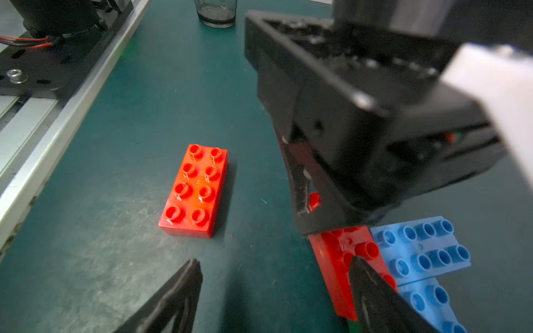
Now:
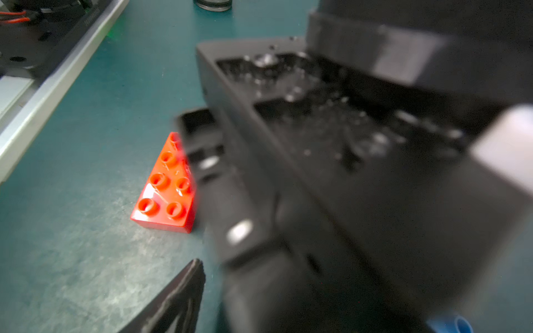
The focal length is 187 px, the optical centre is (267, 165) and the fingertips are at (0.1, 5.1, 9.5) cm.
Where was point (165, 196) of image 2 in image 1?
[189, 204]
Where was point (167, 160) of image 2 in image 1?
[188, 171]
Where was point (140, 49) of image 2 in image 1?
[153, 67]
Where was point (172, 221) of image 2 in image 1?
[196, 226]
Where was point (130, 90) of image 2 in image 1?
[147, 107]
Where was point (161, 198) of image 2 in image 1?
[185, 206]
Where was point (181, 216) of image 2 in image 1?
[204, 222]
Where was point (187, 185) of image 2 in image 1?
[208, 193]
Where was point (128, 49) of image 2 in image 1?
[142, 68]
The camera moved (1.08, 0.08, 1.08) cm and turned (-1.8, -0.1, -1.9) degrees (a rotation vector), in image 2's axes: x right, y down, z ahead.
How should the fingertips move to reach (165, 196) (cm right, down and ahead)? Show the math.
Match in image 1: (189, 204)
Lens distortion: small
Without the rotation = (189, 204) rotated by (1.8, 0.1, 1.9) degrees = (189, 195)
Disparity in x = 189 - 165 = 24 px
Pixels from centre = 189 - 267 = -78 px
Depth = (focal length × move right - pixels from centre × move ahead) / disparity = (187 × 1.08 - (-78) × 1.08) / 24 = (201.96 - (-84.24)) / 24 = 286.2 / 24 = 11.9 cm
Right of the camera = (x - centre x) × depth / focal length = (165 - 267) × 11.9 / 187 = -6.5 cm
Down from the camera = (y - centre y) × depth / focal length = (196 - 165) × 11.9 / 187 = 2.0 cm
From the fingertips = (right, down, depth) - fingertips = (-6.5, 2.0, 11.9) - (0.1, 5.1, 9.5) = (-6.6, -3.1, 2.4) cm
If I closed now, would that point be between the fingertips? no
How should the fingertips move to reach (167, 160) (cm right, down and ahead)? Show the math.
Match in image 1: (188, 171)
Lens distortion: small
Without the rotation = (188, 171) rotated by (1.8, 0.1, 1.9) degrees = (188, 163)
Disparity in x = 188 - 167 = 21 px
Pixels from centre = 188 - 267 = -79 px
Depth = (focal length × move right - pixels from centre × move ahead) / disparity = (187 × 1.08 - (-79) × 1.08) / 21 = (201.96 - (-85.32)) / 21 = 287.28 / 21 = 13.7 cm
Right of the camera = (x - centre x) × depth / focal length = (167 - 267) × 13.7 / 187 = -7.3 cm
Down from the camera = (y - centre y) × depth / focal length = (160 - 165) × 13.7 / 187 = -0.4 cm
From the fingertips = (right, down, depth) - fingertips = (-7.3, -0.4, 13.7) - (0.1, 5.1, 9.5) = (-7.4, -5.5, 4.2) cm
If I closed now, would that point be between the fingertips? no
